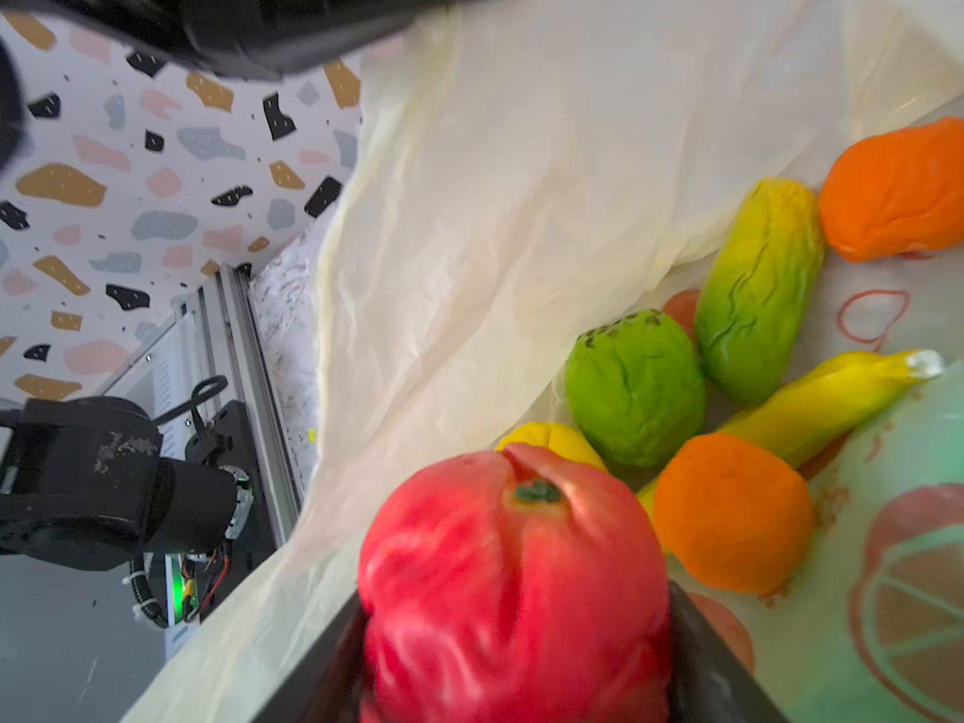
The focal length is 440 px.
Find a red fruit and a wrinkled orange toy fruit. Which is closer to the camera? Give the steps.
Red fruit: at (512, 568), depth ~ 6.7 cm
Wrinkled orange toy fruit: at (921, 188), depth ~ 18.9 cm
Compare the depths: 6.7 < 18.9
Answer: red fruit
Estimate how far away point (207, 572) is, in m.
0.348
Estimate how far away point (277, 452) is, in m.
0.385
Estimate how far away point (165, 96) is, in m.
0.433
